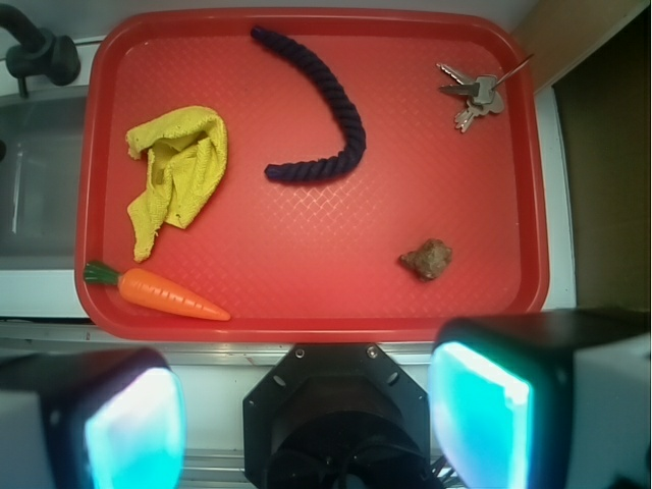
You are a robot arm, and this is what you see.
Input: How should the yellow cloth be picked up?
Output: Pinch a raised fold of the fabric and lift it gently.
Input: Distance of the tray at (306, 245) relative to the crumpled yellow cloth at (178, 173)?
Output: 5.1 in
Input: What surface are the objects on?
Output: A red textured tray
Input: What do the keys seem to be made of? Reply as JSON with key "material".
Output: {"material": "metal"}
